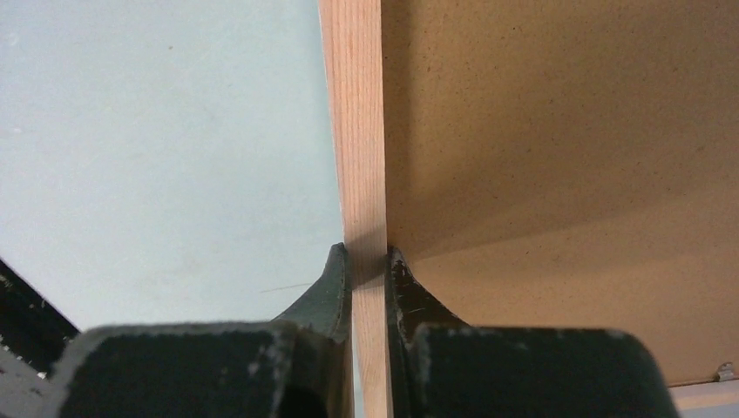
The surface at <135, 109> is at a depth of 0.124 metres.
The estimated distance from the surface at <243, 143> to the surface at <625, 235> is 0.165 metres.
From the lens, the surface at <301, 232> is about 0.159 metres away.
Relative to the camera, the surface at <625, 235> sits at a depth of 0.164 metres.
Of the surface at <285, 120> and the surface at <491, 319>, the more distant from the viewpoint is the surface at <491, 319>.
